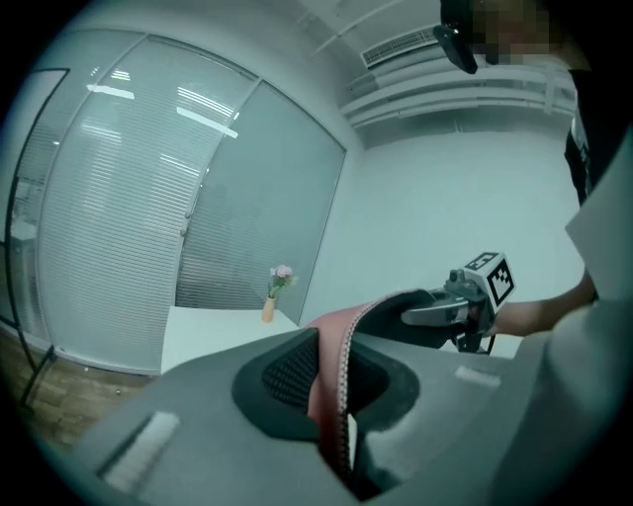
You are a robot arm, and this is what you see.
Now find how far the spot at pixel (247, 249) is from the spot at pixel (416, 253). Report lengths in centimetres. 124.3cm
Now find how far the spot at pixel (203, 284) is from the spot at pixel (228, 167). Report lengths in centimetres. 77.1cm
Now find how far the spot at pixel (357, 141) is from the spot at pixel (373, 164). Report lengths in centimetres. 37.3cm
What is the distance between the camera and the spot at pixel (373, 164) in centimetres? 148.1cm
How far from the camera would you say the spot at pixel (203, 284) is in centimetres? 81.9cm
